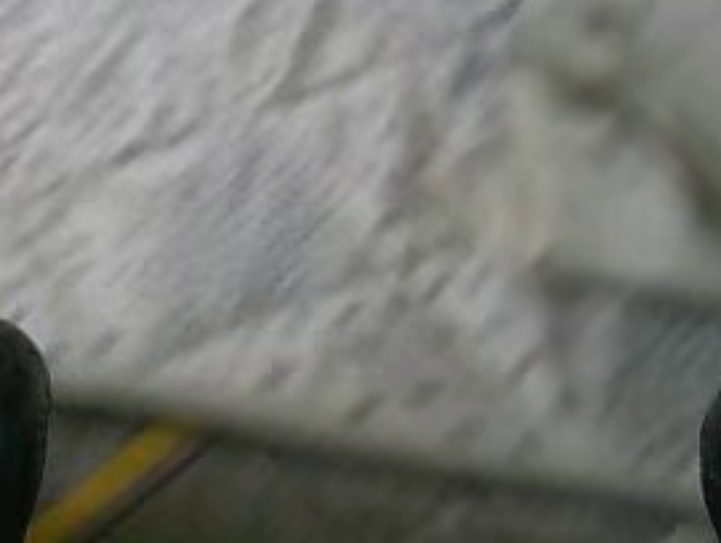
Along the camera's viewing axis, the point at (x=235, y=57) is 43.0 centimetres out.
From the point at (x=105, y=477) to the point at (x=424, y=352) it is 10.0 centimetres.
In the real scene, the point at (x=150, y=187) and the point at (x=126, y=145) are separated by 2.8 centimetres, point to point.
In the comparison between the point at (x=105, y=477) and the point at (x=126, y=145), the closer to the camera is the point at (x=105, y=477).
